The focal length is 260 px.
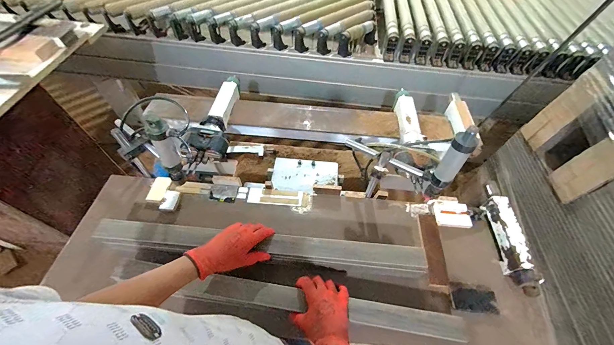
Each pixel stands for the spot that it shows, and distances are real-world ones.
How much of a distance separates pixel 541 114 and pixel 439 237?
2.671 ft

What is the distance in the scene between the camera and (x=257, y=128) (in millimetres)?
1005

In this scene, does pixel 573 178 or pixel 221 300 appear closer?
pixel 221 300

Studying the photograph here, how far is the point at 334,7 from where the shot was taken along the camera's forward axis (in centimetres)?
129.8

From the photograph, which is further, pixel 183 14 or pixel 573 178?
pixel 183 14

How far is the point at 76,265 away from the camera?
2.137 feet

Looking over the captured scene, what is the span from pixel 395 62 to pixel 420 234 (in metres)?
0.949

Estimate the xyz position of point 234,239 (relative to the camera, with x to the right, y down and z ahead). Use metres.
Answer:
(-0.153, 0.141, 0.547)

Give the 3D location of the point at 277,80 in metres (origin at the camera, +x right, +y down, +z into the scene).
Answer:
(-0.169, -0.517, 1.460)

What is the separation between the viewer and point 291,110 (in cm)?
102.0

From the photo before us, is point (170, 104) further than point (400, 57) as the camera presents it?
No

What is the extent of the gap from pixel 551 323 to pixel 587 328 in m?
0.099

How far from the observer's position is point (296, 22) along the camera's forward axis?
124.3cm

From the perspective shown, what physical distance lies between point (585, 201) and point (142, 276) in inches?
52.85

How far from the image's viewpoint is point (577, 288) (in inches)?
35.59

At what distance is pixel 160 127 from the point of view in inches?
22.41

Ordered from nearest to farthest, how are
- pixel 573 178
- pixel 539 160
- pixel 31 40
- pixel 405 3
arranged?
pixel 31 40
pixel 573 178
pixel 539 160
pixel 405 3

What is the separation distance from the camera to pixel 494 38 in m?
1.258

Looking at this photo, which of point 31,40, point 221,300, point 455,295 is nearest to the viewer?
point 221,300

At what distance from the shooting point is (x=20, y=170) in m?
1.041

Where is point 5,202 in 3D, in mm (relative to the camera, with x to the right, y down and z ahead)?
(-1238, 122, 1063)

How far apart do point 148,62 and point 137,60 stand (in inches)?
2.01

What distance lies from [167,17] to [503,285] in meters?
1.669
